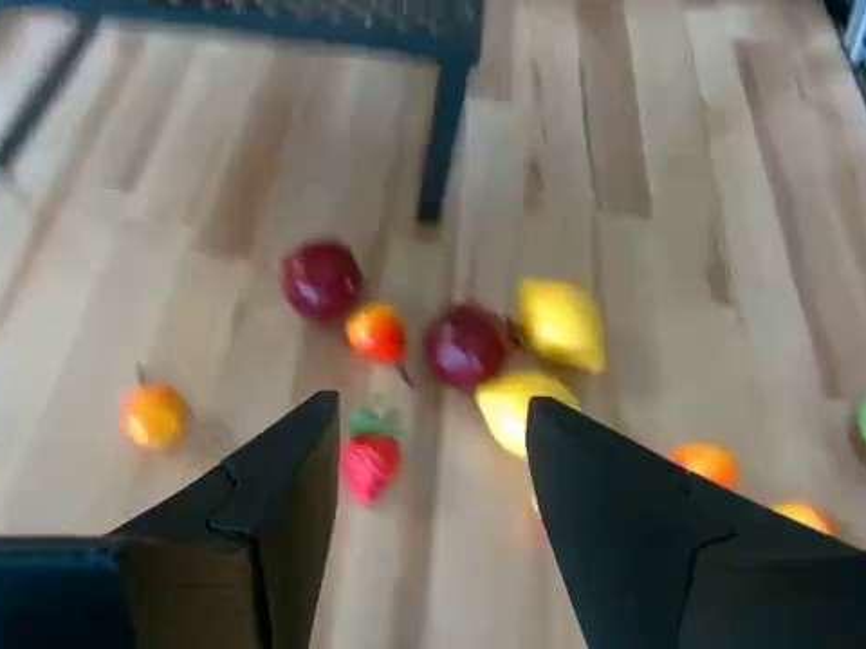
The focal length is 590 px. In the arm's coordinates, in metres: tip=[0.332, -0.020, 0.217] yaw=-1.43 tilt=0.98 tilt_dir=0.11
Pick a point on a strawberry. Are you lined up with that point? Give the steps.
Strawberry: pixel (368, 464)
Going straight down, the gripper lands at: (383, 625)
Gap right in the image ≈ -0.009 m
Gap up in the image ≈ 0.067 m
Image right, in the arm's axes = (cos(yaw), sin(yaw)) = (cos(-1.43), sin(-1.43)) = (0.140, -0.990)
Image up, in the arm's axes = (-sin(yaw), cos(yaw)) = (0.990, 0.140)
Move = gap right · image right + gap up · image up = -0.009 · (0.140, -0.990) + 0.067 · (0.990, 0.140) = (0.065, 0.018) m
Target = tip + move = (0.332, -0.020) + (0.065, 0.018) = (0.397, -0.002) m
Length of the move = √(0.065² + 0.018²) = 0.067 m
Lined up (within 0.02 m)? 0.067 ≥ 0.02, so no
